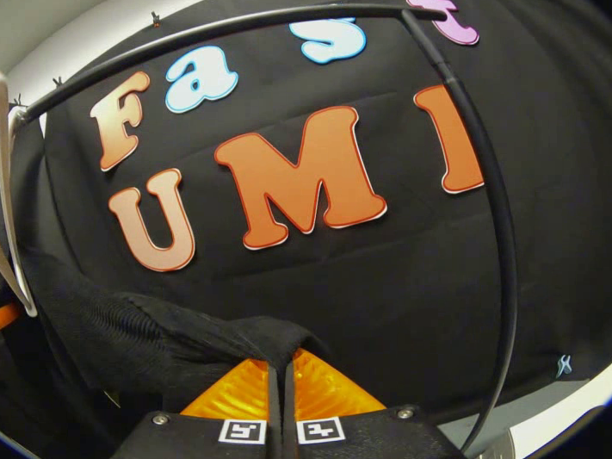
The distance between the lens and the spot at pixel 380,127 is 61.3 cm.
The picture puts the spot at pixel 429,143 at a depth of 61.2 cm.
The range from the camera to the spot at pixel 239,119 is 63.9 cm.
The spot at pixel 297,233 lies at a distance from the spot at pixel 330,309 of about 25.6 cm.
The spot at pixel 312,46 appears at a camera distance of 60.3 cm.
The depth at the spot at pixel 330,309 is 72.2 cm.
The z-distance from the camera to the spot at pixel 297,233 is 67.7 cm.
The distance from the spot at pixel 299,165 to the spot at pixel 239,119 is 21.3 cm.
